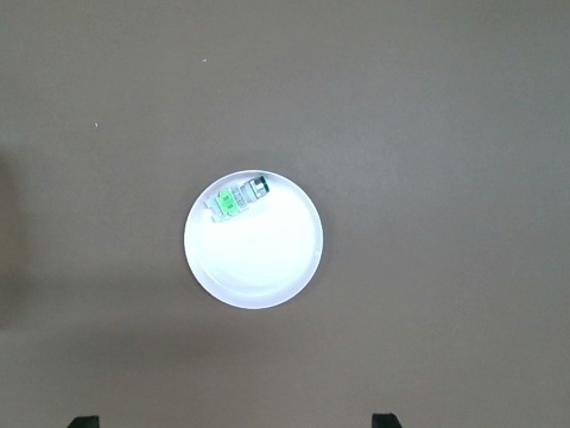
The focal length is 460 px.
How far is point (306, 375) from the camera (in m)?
0.650
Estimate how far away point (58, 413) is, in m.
0.652
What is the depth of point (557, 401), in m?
0.657
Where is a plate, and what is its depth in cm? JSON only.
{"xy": [254, 259], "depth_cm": 62.8}
